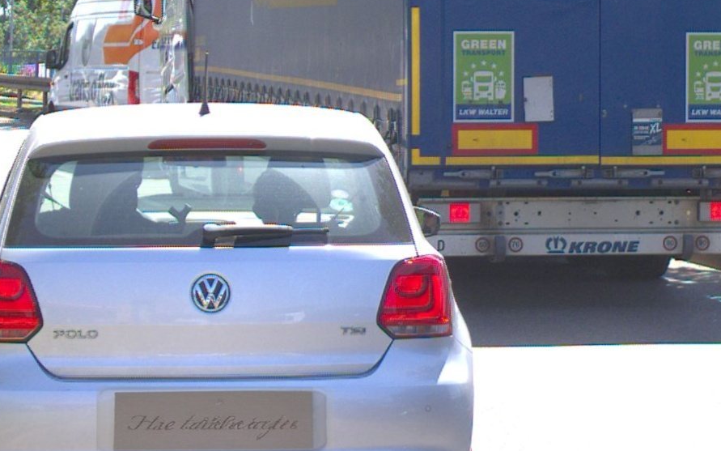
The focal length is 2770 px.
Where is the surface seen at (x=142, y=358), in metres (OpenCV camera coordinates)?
(-0.64, 0.39, 8.10)

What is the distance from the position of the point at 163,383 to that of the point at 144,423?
0.15 meters

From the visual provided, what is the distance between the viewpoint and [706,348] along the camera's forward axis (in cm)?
1593

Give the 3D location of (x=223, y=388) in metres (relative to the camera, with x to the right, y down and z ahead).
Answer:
(-0.40, 0.47, 8.09)

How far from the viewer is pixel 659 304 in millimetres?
18728

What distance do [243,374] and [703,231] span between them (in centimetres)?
1042

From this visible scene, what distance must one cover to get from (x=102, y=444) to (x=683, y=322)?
9926 mm

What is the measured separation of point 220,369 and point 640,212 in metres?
10.5

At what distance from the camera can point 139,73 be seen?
40182mm

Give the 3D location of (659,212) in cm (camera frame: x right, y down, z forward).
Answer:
(197, -9, 1833)

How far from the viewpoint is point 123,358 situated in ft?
26.6

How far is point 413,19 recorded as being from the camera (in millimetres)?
18167

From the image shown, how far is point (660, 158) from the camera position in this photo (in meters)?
18.0

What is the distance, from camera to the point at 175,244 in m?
9.52

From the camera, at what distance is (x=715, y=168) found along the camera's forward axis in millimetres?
18090

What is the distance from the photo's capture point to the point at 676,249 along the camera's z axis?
18.3 m
